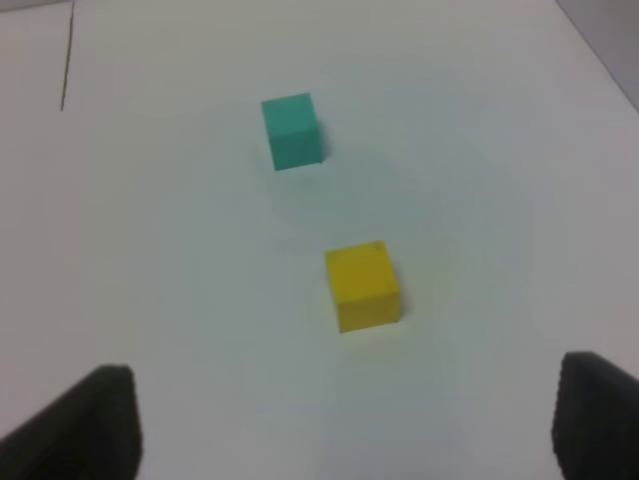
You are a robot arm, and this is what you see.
<question>How much deeper does pixel (26, 98) sit in the image than pixel (518, 204) (metres)? Answer in JSON.</question>
<answer>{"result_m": 0.105}</answer>
<question>Need to know the nearer one: pixel (216, 329) or pixel (181, 162). Answer in JSON.</question>
<answer>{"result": "pixel (216, 329)"}</answer>
<question>Depth of pixel (20, 228) from the viewer (metres)? Answer in JSON.</question>
<answer>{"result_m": 0.465}</answer>
<question>Next: pixel (70, 46) or pixel (443, 107), which is closer to the camera? Answer in JSON.</question>
<answer>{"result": "pixel (443, 107)"}</answer>
